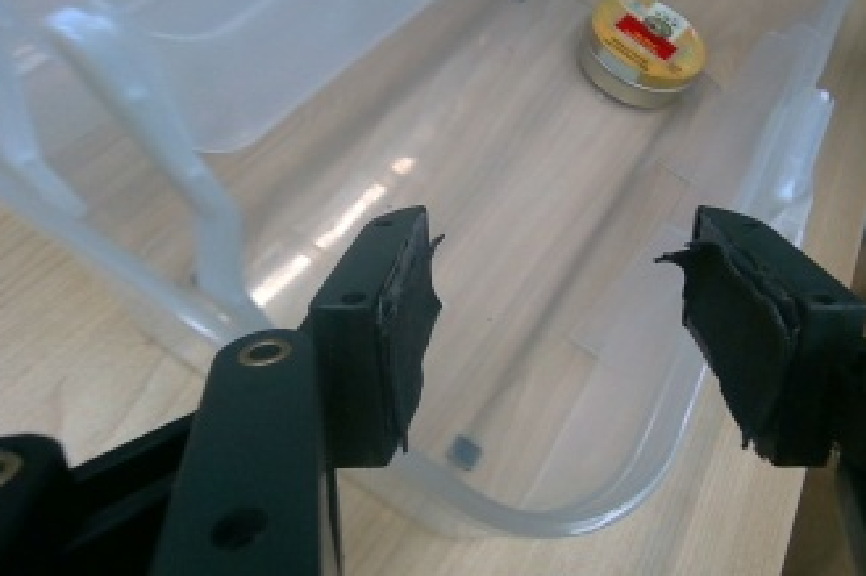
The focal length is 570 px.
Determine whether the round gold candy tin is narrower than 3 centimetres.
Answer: No
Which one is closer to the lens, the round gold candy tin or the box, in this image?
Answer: The box
